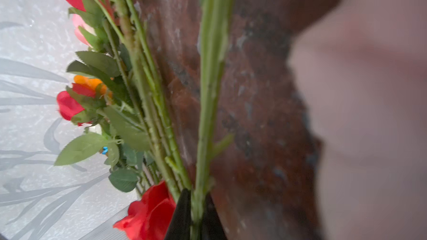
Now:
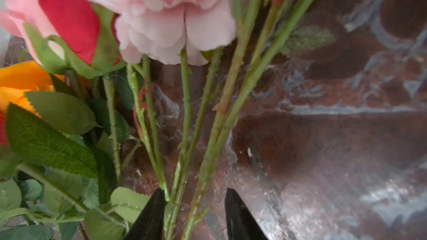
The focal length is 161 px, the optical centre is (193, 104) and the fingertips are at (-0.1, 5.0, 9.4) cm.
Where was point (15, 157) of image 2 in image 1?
[92, 103]
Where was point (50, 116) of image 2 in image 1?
[92, 62]
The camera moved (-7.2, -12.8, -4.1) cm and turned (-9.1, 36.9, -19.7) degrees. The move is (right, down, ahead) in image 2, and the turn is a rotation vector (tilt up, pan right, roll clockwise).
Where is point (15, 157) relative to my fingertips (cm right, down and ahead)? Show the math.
Same point in image 1: (92, 103)
Lens distortion: small
With the camera's turn undone = (92, 103) rotated by (9.1, -36.9, 19.7) degrees = (-214, -63)
Disparity in x = -214 - 15 = -229 px
Pixels from centre = -214 - 193 = -407 px
Depth = (focal length * move right - pixels from centre * move ahead) / disparity = (161 * (-7.2) - (-407) * (-4.1)) / (-229) = (-1159.2 - 1668.7) / (-229) = -2827.9 / (-229) = 12.3 cm
Right of the camera ~ -13.7 cm
Down from the camera ~ 3.8 cm
From the fingertips = (right, down, depth) - fingertips = (-13.7, 3.8, 12.3) - (-0.1, 5.0, 9.4) = (-13.6, -1.2, 2.9) cm
Is that point where the fingertips would close? no
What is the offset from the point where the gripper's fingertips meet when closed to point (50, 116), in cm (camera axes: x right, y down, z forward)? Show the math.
Same point in image 1: (92, 62)
Lens distortion: small
With the camera's turn undone = (92, 62) rotated by (9.1, -36.9, 19.7) degrees = (-186, -164)
Disparity in y = -164 - 116 = -280 px
Pixels from centre = -164 - 104 = -268 px
Depth = (focal length * move down - pixels from centre * move ahead) / disparity = (161 * (-12.8) - (-268) * (-4.1)) / (-280) = (-2060.8 - 1098.8) / (-280) = -3159.6 / (-280) = 11.3 cm
Right of the camera = (x - centre x) * depth / focal length = (50 - 193) * 11.3 / 161 = -10.0 cm
Down from the camera = (y - centre y) * depth / focal length = (116 - 104) * 11.3 / 161 = 0.8 cm
From the fingertips = (right, down, depth) - fingertips = (-10.0, 0.8, 11.3) - (-0.1, 5.0, 9.4) = (-9.9, -4.2, 1.9) cm
Is that point where the fingertips would close? no
